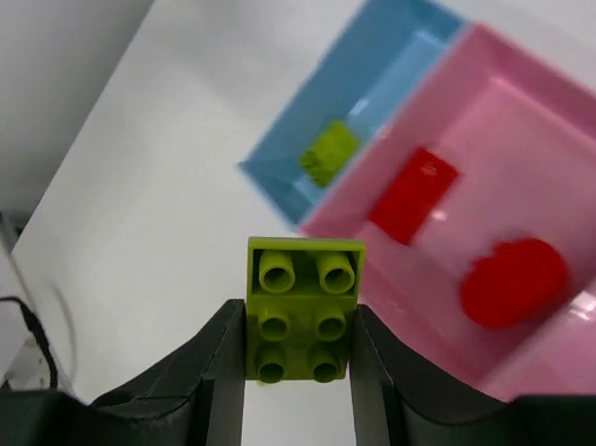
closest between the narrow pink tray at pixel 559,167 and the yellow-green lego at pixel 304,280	the yellow-green lego
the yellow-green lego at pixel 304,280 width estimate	3.1 centimeters
